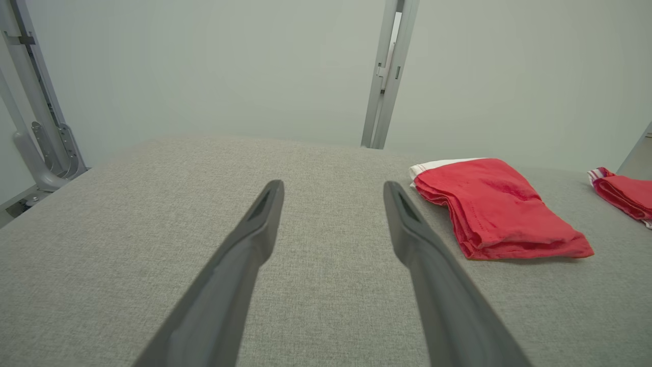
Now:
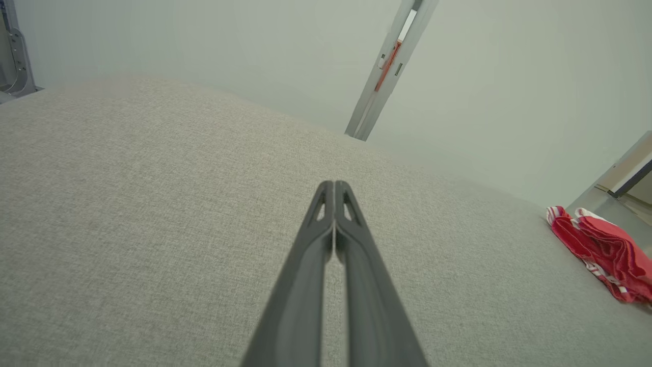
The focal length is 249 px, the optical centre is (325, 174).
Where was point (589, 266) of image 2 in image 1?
[649, 224]
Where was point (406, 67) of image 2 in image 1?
[404, 69]
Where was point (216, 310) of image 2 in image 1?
[254, 329]
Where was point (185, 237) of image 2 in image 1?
hidden
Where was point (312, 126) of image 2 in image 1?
[323, 146]
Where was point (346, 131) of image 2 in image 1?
[362, 140]
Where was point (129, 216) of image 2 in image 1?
[171, 259]
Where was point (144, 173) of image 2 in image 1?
[179, 220]
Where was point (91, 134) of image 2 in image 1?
[132, 196]
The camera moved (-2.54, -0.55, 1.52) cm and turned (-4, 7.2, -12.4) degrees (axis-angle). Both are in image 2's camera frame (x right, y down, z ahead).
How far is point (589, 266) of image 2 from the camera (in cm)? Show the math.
Match in image 1: (649, 224)
Lens distortion: too large to triangulate
Depth by eye ≈ 41.1 cm
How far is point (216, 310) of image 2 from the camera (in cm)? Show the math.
Match in image 1: (254, 329)
Lens distortion: small
With the camera's turn undone = (254, 329) rotated by (4, -7.2, 12.4) degrees = (192, 291)
Parallax in x = 192 − 216 = -24 px
Pixels from centre = 192 − 325 = -133 px
Depth = (focal length × move right − pixels from centre × move ahead) / parallax = (249 × (-2.54) − (-133) × 1.52) / (-24) = (-632.46 − (-202.16)) / (-24) = -430.3 / (-24) = 17.9 cm
